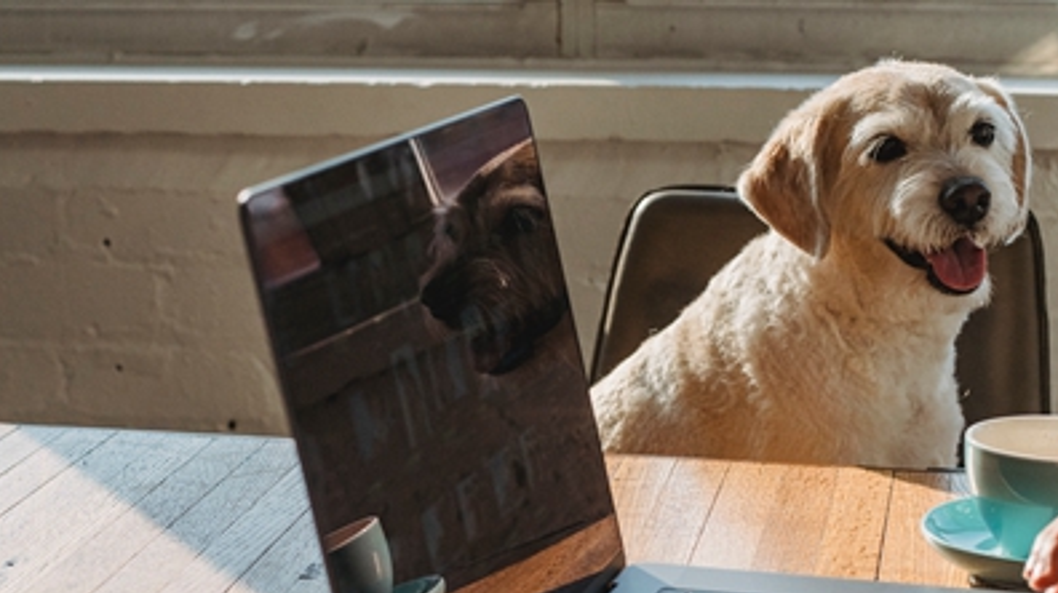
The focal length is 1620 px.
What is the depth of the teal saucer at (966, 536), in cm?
121.5
